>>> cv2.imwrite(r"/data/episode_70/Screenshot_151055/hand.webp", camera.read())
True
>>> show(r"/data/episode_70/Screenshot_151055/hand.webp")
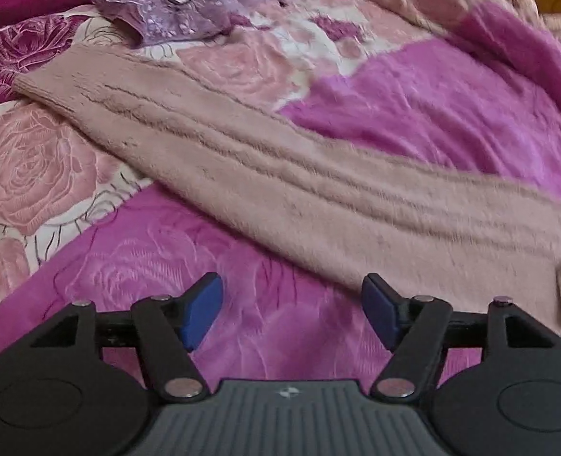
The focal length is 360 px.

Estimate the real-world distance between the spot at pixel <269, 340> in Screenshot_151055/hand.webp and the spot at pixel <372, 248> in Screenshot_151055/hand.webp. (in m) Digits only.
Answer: 0.074
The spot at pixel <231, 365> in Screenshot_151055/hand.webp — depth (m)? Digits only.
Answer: 0.141
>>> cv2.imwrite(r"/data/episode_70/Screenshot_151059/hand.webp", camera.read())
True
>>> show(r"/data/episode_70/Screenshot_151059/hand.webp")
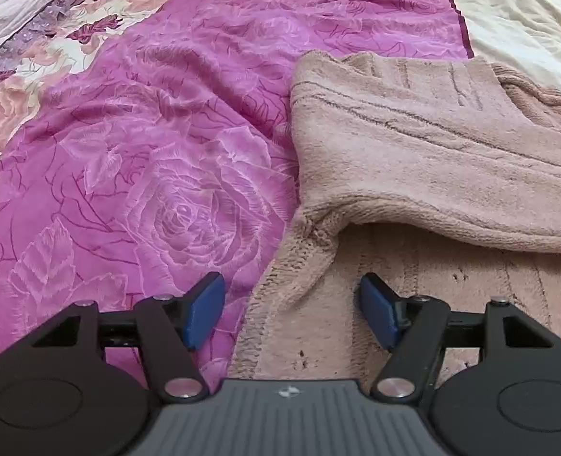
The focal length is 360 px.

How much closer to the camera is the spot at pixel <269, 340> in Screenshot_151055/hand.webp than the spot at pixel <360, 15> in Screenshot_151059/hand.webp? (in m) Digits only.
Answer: 0.221
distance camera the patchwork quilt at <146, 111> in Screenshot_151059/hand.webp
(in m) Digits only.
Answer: 0.254
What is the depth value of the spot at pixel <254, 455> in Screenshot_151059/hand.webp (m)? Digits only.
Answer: 0.047
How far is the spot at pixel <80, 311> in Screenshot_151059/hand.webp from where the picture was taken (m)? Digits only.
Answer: 0.088
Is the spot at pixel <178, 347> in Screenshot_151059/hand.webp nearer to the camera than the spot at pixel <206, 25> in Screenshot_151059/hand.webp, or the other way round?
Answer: spot at pixel <178, 347> in Screenshot_151059/hand.webp
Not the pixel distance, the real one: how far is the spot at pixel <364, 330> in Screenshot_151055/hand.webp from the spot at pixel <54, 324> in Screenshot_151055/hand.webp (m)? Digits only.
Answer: 0.134
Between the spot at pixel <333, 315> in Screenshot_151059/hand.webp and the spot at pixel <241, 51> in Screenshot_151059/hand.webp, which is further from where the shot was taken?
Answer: spot at pixel <241, 51> in Screenshot_151059/hand.webp
